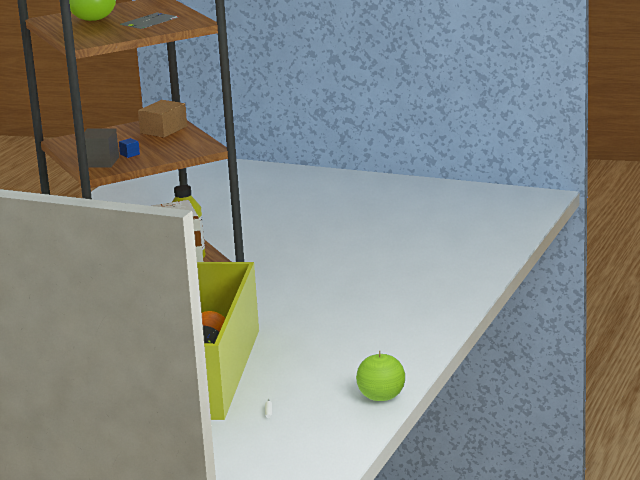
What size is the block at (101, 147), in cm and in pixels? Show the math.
Real span: about 6.2 cm
Endpoints: (101, 129), (101, 166)
Apparent span = 166 - 129 = 37 px
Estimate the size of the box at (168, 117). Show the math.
Real span: about 8.3 cm
Endpoints: (139, 120), (186, 116)
Apparent span = sqrt((186 - 139)^2 + (120 - 116)^2) = 47 px
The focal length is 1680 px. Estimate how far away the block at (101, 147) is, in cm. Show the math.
Depth = focal length * real span / apparent span = 1680 * 6.2 / 37 = 281.5 cm
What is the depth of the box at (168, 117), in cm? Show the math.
Depth = focal length * real span / apparent span = 1680 * 8.3 / 47 = 296.7 cm
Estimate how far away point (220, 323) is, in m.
2.605
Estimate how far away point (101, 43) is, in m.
2.673
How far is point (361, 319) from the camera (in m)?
2.723
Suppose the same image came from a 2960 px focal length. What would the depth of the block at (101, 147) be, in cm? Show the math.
Depth = focal length * real span / apparent span = 2960 * 6.2 / 37 = 496.0 cm
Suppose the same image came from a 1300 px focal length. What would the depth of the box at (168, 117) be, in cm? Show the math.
Depth = focal length * real span / apparent span = 1300 * 8.3 / 47 = 229.6 cm
